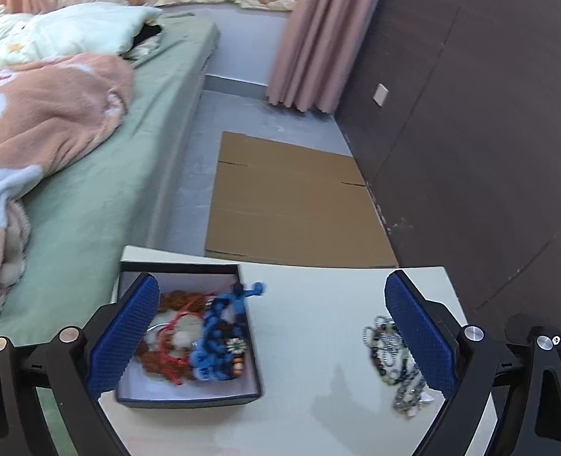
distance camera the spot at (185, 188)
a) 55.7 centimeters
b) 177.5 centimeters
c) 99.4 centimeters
c) 99.4 centimeters
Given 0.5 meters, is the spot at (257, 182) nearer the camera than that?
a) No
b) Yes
a) No
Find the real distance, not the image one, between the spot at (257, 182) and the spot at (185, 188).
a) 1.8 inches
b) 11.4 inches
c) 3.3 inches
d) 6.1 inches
b) 11.4 inches
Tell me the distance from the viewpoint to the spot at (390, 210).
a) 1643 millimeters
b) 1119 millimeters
b) 1119 millimeters
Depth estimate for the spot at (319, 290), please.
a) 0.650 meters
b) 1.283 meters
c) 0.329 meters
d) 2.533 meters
c) 0.329 meters
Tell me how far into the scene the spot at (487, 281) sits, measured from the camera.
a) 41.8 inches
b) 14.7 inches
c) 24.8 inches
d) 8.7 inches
c) 24.8 inches
